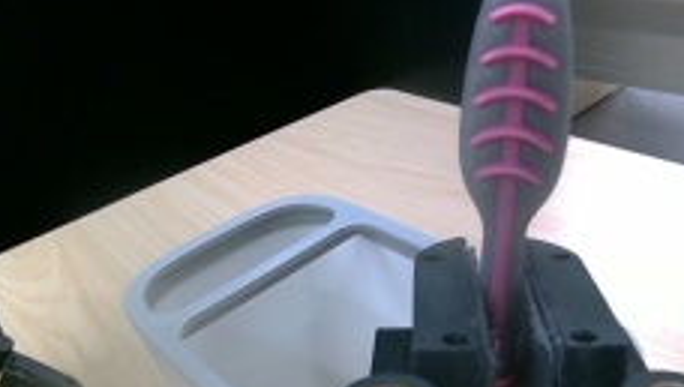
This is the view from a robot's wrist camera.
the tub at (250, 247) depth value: 23.6 cm
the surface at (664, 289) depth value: 31.0 cm
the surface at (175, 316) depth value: 19.1 cm
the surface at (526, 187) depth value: 8.7 cm
